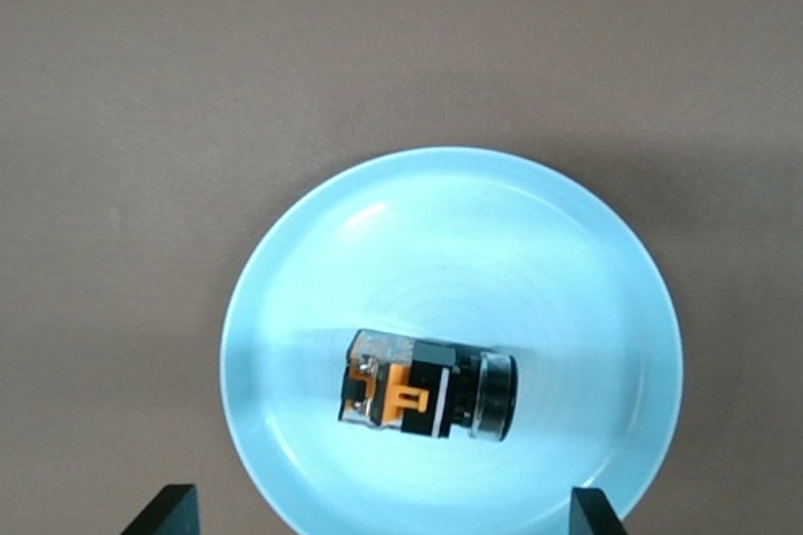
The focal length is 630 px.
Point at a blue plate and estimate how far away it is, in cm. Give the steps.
Position in the image: (471, 245)
Edge pixels: (270, 504), (628, 230)
Size in the image = sqrt((628 - 270)^2 + (504 - 230)^2) = 451 px
Real size ≈ 18.4 cm
Distance = focal length * real size / size in the image = 630 * 18.4 / 451 = 25.7 cm
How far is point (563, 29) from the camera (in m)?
0.245
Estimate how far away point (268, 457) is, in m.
0.266
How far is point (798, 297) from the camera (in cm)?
25.7
